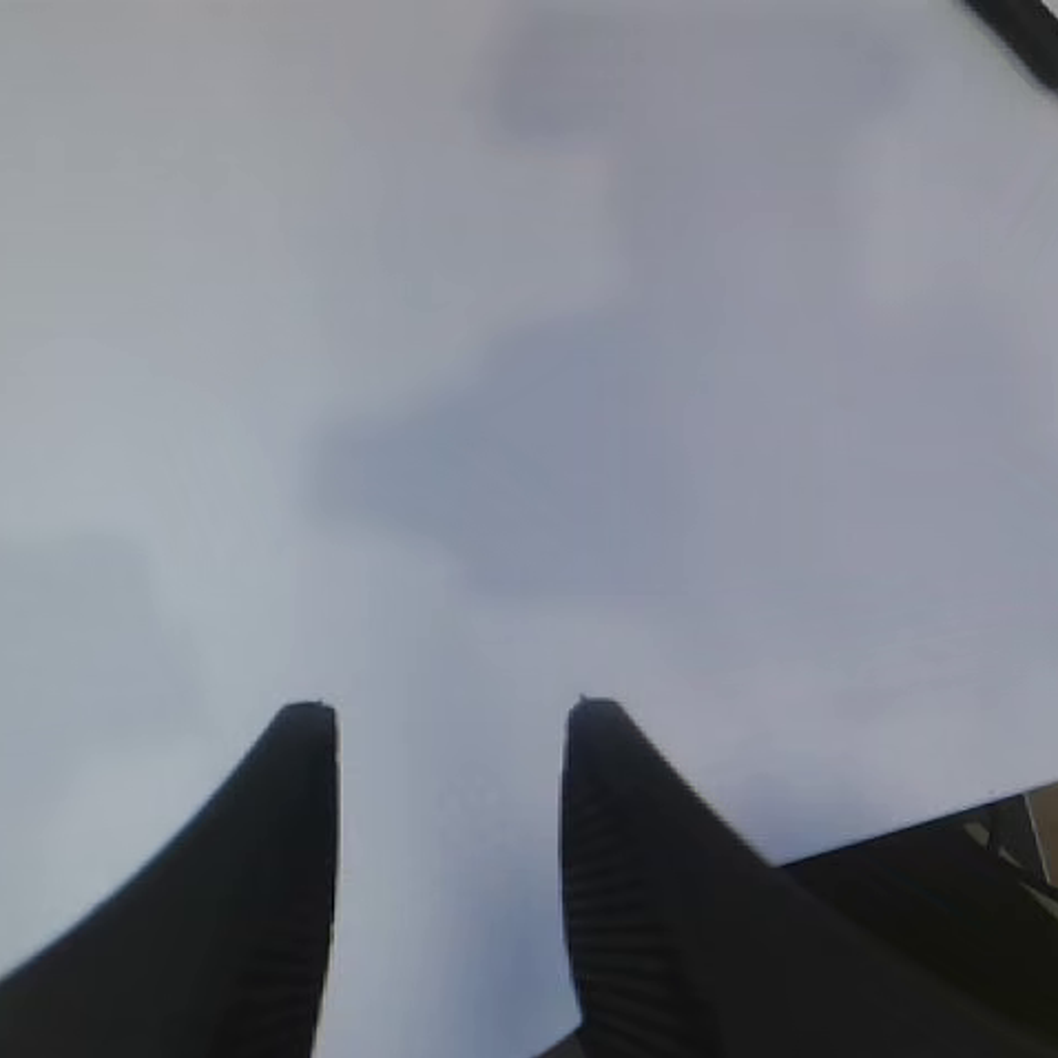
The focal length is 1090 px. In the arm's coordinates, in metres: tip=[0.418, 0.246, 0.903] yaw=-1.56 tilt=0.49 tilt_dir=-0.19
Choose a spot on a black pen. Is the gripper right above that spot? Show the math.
Black pen: at (1054, 54)
Going straight down, the gripper lands at: (386, 698)
Gap right in the image ≈ 0.162 m
Gap up in the image ≈ 0.158 m
Image right, in the arm's axes = (cos(yaw), sin(yaw)) = (cos(-1.56), sin(-1.56)) = (0.011, -1.000)
Image up, in the arm's axes = (-sin(yaw), cos(yaw)) = (1.000, 0.011)
Move = gap right · image right + gap up · image up = 0.162 · (0.011, -1.000) + 0.158 · (1.000, 0.011) = (0.160, -0.160) m
Goal = tip + move = (0.418, 0.246) + (0.160, -0.160) = (0.578, 0.086) m
Length of the move = √(0.160² + (-0.160)²) = 0.226 m
Lined up (within 0.02 m)? 0.226 ≥ 0.02, so no
